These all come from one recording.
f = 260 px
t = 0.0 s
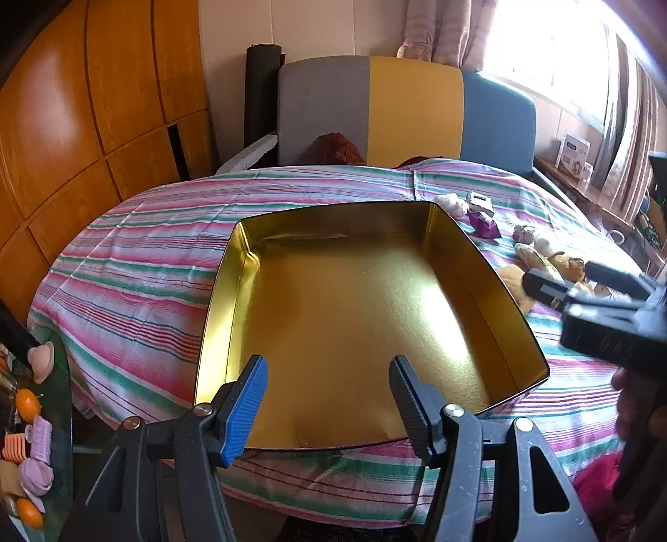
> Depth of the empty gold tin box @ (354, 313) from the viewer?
26.3 cm
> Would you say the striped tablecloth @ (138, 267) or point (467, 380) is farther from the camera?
the striped tablecloth @ (138, 267)
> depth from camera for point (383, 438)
17.6 cm
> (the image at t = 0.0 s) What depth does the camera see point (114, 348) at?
23.5 cm
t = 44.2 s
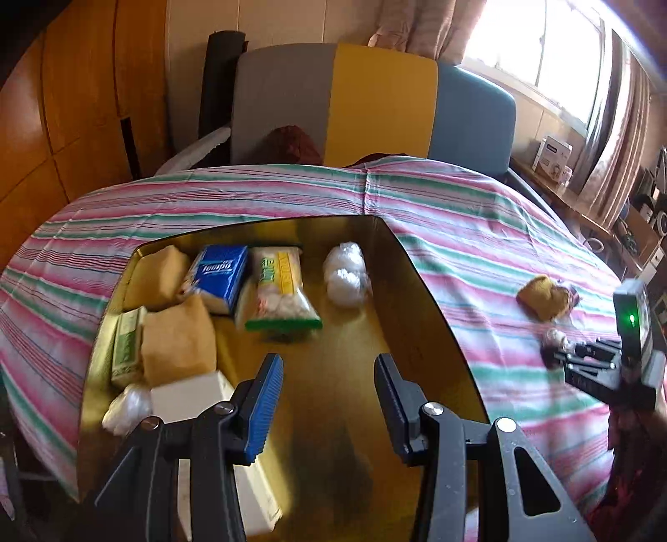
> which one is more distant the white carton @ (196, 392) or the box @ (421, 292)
the box
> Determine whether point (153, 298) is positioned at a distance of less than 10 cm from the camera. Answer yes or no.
no
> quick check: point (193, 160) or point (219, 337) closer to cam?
point (219, 337)
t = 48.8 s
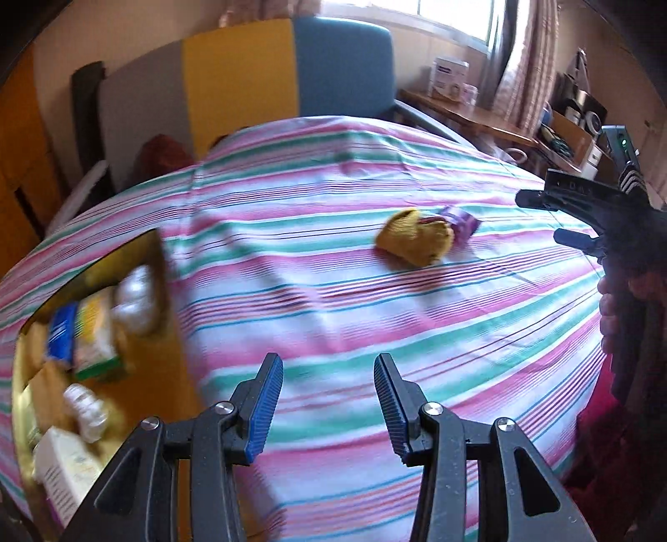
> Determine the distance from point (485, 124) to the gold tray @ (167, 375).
111.2 cm
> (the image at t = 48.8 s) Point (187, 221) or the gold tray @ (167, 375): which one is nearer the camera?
the gold tray @ (167, 375)
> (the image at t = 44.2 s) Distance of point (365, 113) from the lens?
73.7 cm
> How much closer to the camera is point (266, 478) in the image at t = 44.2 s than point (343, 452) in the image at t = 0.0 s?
2.7 cm
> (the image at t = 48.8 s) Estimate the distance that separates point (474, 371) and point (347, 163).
33.8 cm
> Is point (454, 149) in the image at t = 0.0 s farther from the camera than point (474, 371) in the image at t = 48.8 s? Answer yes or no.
yes
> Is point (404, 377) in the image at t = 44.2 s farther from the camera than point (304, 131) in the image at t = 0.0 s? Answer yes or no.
no
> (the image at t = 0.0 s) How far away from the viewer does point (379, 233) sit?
35.0 cm
